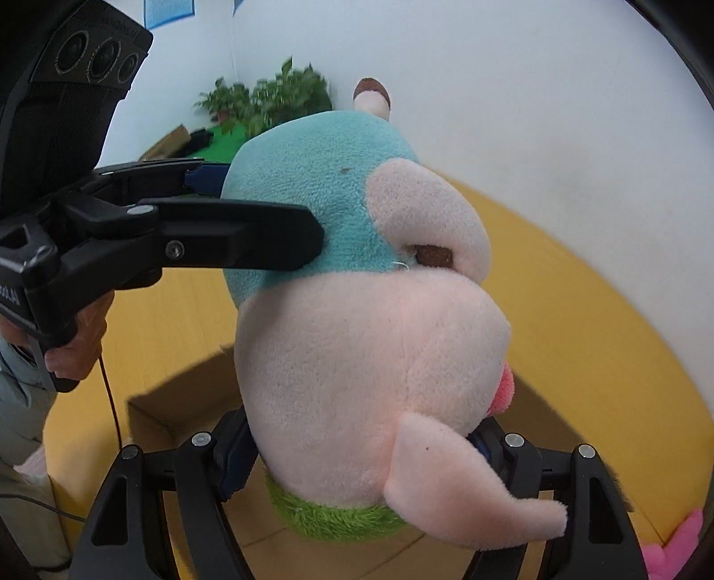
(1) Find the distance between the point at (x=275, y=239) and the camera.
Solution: 64 mm
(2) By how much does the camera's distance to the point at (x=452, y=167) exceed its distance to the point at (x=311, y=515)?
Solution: 589 mm
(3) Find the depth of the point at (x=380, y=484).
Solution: 64 mm
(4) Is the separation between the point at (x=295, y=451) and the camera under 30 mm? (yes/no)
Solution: no
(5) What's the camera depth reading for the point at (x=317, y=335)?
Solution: 68 mm
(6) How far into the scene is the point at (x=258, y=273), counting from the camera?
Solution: 78 mm
